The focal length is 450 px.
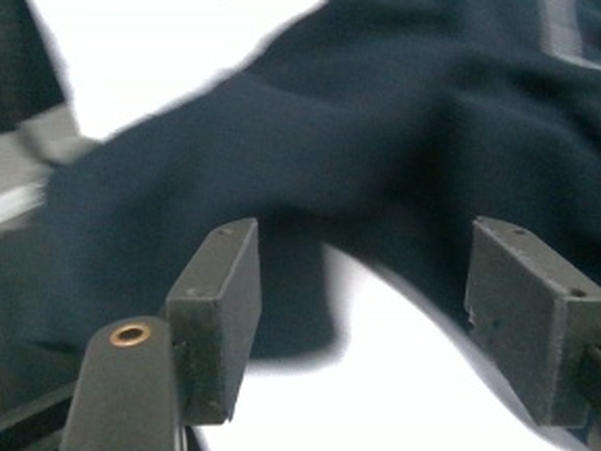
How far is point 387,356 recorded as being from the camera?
18.2cm

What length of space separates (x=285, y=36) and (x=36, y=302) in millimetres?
243

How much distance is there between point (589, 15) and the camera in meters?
0.271

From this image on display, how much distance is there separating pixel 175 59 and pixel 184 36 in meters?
0.031

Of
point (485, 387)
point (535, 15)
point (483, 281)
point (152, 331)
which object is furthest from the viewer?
point (535, 15)

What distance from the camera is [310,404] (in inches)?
6.97

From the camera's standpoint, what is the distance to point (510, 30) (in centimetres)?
26.1

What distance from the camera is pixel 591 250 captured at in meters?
0.165

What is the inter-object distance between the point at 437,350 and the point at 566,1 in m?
0.251

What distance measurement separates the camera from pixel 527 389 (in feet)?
0.256

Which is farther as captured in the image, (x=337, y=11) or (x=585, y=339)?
(x=337, y=11)

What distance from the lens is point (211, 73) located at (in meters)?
0.321

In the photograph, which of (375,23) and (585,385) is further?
(375,23)

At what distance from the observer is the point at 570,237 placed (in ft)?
0.550

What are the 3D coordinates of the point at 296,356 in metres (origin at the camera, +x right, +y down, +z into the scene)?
(-0.001, 0.055, 0.188)

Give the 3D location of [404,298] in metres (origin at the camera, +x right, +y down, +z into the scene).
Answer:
(0.046, 0.032, 0.195)

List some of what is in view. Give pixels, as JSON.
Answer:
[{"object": "vest", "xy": [508, 111]}]

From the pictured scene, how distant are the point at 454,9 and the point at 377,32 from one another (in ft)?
0.161
